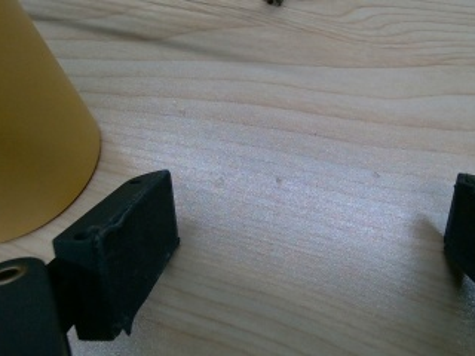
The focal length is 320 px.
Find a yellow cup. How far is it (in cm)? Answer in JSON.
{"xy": [33, 129], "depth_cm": 8.2}
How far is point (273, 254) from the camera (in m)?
0.098
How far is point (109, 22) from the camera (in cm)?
14.4
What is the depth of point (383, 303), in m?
0.091
